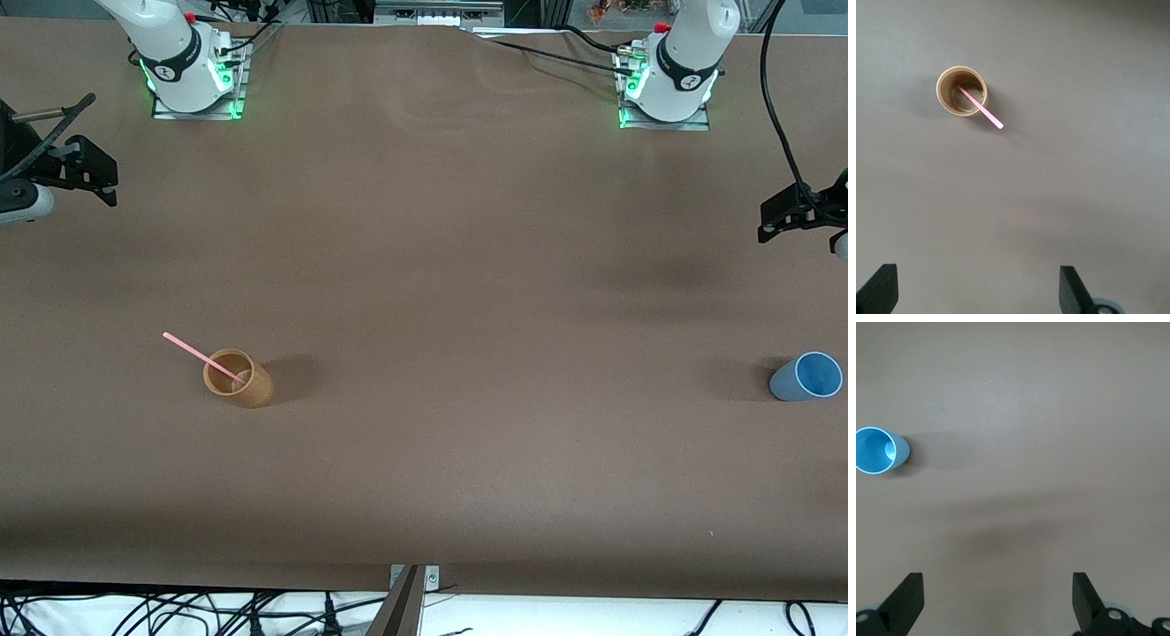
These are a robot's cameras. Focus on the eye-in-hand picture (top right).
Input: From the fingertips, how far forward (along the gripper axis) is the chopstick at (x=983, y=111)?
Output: about 27.6 cm
